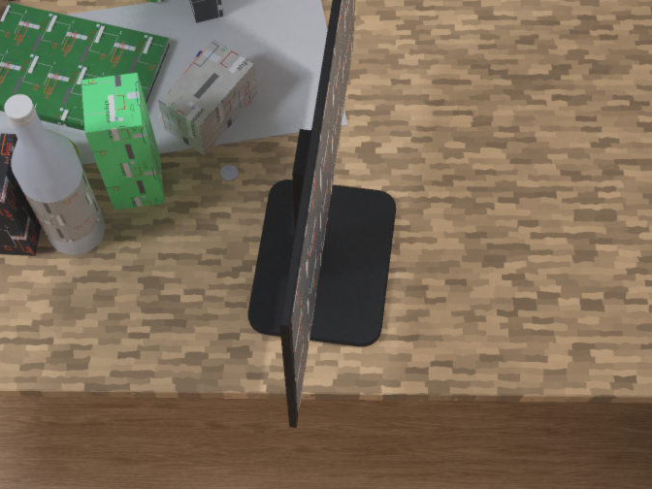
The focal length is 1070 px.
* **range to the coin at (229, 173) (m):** 1.4
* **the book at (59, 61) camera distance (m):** 1.5
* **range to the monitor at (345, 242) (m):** 1.4
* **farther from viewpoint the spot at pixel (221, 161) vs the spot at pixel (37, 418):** spot at pixel (37, 418)
